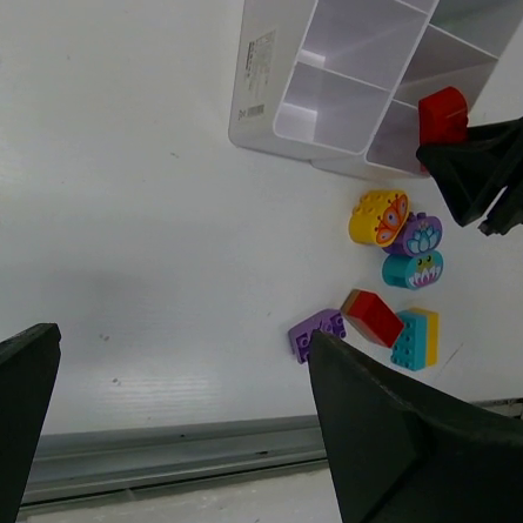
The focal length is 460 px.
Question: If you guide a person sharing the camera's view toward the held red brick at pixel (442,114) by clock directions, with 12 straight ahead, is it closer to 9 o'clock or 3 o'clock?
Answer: 3 o'clock

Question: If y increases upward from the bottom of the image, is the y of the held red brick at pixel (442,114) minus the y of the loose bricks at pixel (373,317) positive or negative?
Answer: positive

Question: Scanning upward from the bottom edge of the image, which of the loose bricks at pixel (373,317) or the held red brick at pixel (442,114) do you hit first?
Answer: the loose bricks

